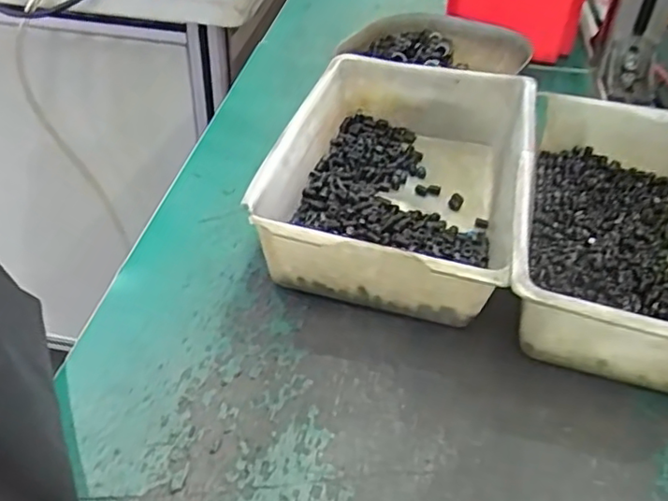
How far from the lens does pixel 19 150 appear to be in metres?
0.79

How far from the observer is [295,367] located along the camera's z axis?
1.022ft

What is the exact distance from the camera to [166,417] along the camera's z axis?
0.946 ft

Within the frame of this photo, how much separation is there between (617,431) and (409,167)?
0.22 m

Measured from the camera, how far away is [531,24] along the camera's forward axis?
0.60 metres

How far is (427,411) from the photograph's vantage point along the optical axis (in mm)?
293

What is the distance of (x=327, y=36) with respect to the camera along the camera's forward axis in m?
0.64

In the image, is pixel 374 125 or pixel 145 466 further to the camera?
pixel 374 125

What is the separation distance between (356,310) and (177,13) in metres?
0.45

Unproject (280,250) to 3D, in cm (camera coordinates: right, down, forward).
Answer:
(-2.7, 0.0, 32.1)

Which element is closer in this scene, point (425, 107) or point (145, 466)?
point (145, 466)

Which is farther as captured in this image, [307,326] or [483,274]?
[307,326]

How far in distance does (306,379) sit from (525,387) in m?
0.10

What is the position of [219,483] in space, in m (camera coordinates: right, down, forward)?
(-0.048, 0.098, 0.266)

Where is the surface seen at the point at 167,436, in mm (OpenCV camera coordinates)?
(-73, 83, 281)

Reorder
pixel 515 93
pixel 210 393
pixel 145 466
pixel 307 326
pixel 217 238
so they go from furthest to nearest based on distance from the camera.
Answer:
pixel 515 93 > pixel 217 238 > pixel 307 326 > pixel 210 393 > pixel 145 466

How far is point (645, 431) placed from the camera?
11.17 inches

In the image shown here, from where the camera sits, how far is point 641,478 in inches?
10.57

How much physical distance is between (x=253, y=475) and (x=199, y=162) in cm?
24.4

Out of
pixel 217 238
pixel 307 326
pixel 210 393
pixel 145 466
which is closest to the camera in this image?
pixel 145 466

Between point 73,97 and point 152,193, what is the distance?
0.16m

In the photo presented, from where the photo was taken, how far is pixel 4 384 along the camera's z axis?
226 mm

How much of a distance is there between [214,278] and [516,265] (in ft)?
0.55
